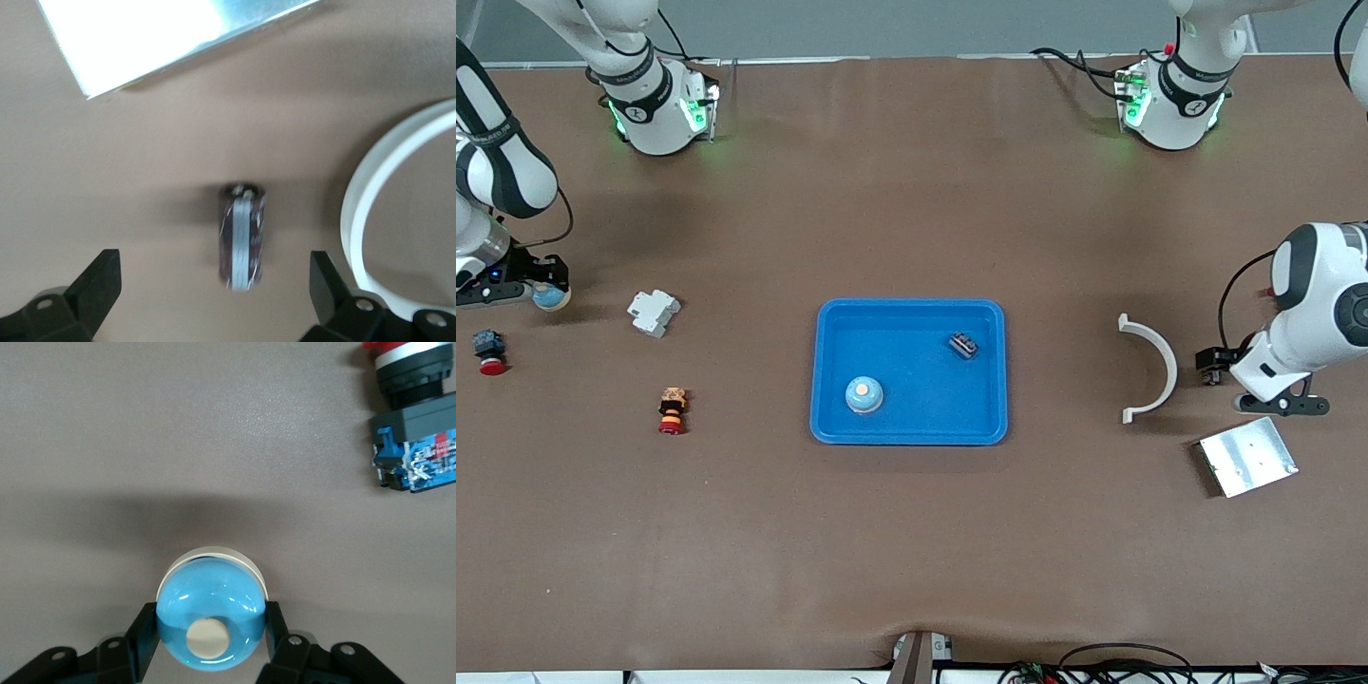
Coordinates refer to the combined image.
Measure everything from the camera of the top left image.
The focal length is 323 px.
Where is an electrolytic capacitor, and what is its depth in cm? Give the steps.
Location: (241, 235)
Edge pixels: (240, 291), (242, 183)
Size in the image = √((242 − 240)² + (291 − 183)²) = 108 px
Actual size ≈ 6.7 cm
Distance = focal length × actual size ÷ size in the image = 323 × 6.7 ÷ 108 = 20.0 cm
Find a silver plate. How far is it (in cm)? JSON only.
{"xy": [174, 2], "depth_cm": 14.8}
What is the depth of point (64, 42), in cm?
15.4
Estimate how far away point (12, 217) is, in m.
0.229
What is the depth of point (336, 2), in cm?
17.8
